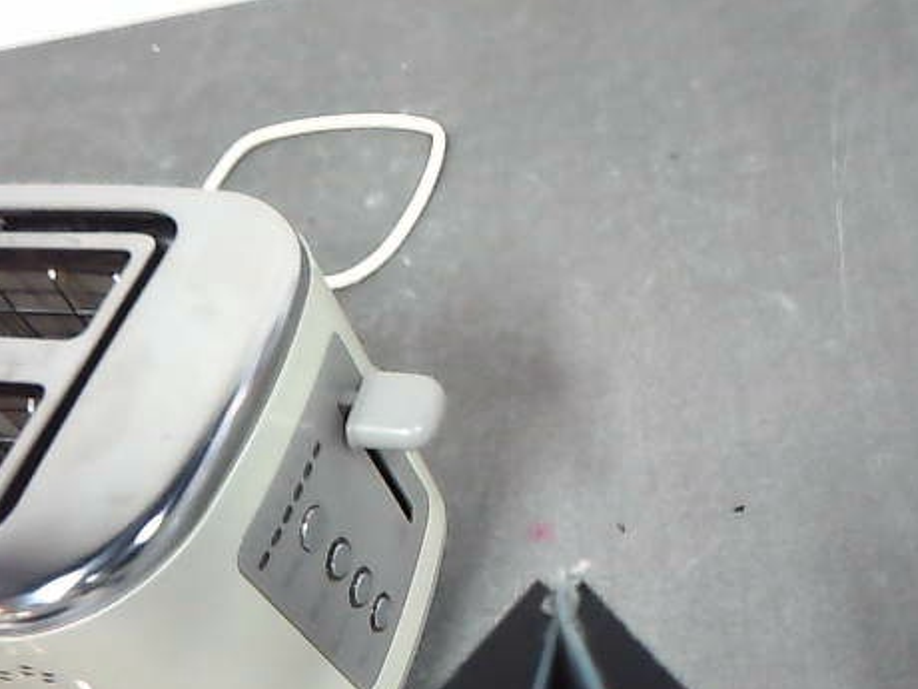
Depth-wise, along the approach, the grey button at (362, 586) lies in front of the fingers by 14.9 cm.
Laterally, the grey button at (362, 586) lies away from the gripper tips by 7.1 cm to the left.
